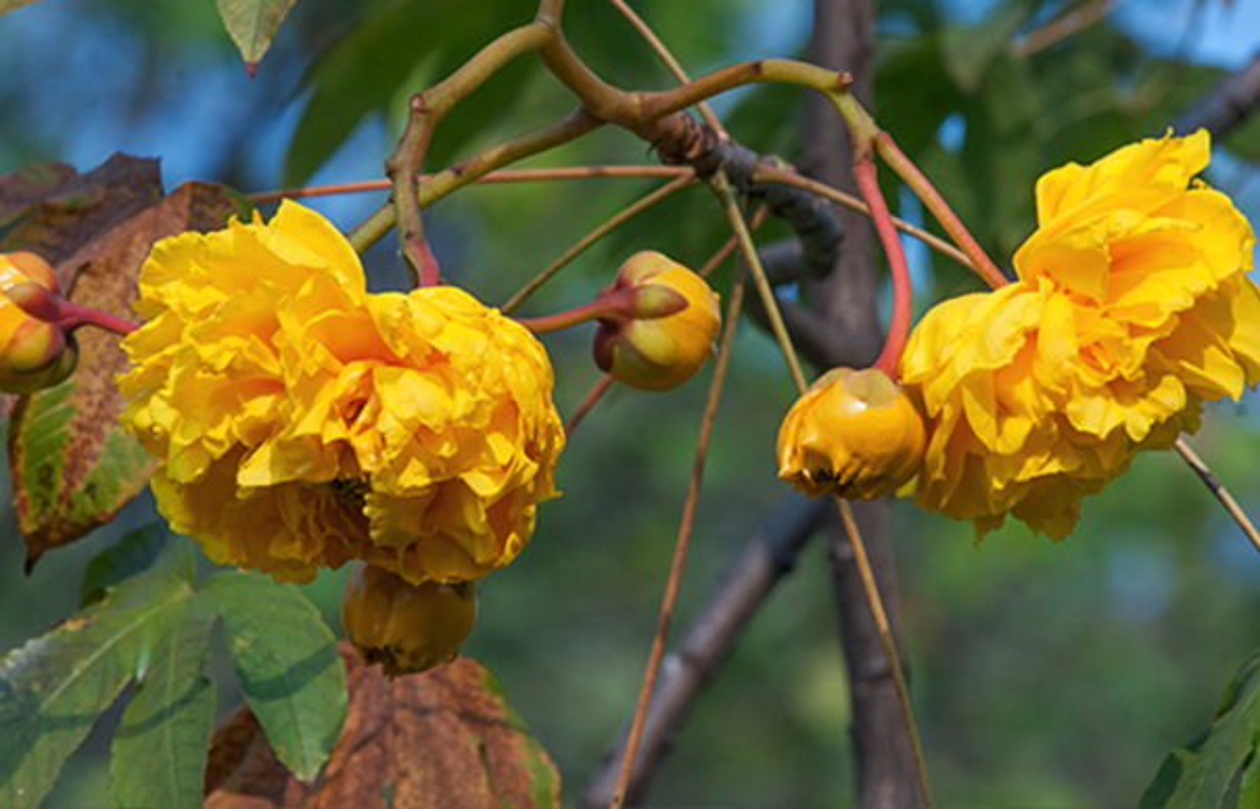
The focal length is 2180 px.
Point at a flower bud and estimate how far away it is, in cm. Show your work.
Location: (851, 435)
Opposite edges: (780, 456), (922, 417)
Apparent span = √((922 − 780)² + (456 − 417)²) = 147 px
Real span ≈ 2.9 cm
Distance = focal length × real span / apparent span = 2180 × 2.9 / 147 = 43.0 cm
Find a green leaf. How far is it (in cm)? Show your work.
Location: (283, 665)
Opposite edges: (245, 573), (322, 764)
Apparent span = √((322 − 245)² + (764 − 573)²) = 206 px
Real span ≈ 5.0 cm
Distance = focal length × real span / apparent span = 2180 × 5.0 / 206 = 52.9 cm
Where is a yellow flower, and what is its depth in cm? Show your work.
Location: (333, 408)
Opposite edges: (141, 329), (550, 496)
Apparent span = √((550 − 141)² + (496 − 329)²) = 442 px
Real span ≈ 8.4 cm
Distance = focal length × real span / apparent span = 2180 × 8.4 / 442 = 41.4 cm
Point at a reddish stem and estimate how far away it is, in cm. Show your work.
Location: (893, 266)
Opposite edges: (868, 159), (895, 379)
Apparent span = √((895 − 868)² + (379 − 159)²) = 222 px
Real span ≈ 4.4 cm
Distance = focal length × real span / apparent span = 2180 × 4.4 / 222 = 43.2 cm
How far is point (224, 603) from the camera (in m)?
0.546
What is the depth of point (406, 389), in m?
0.409
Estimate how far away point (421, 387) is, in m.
0.408
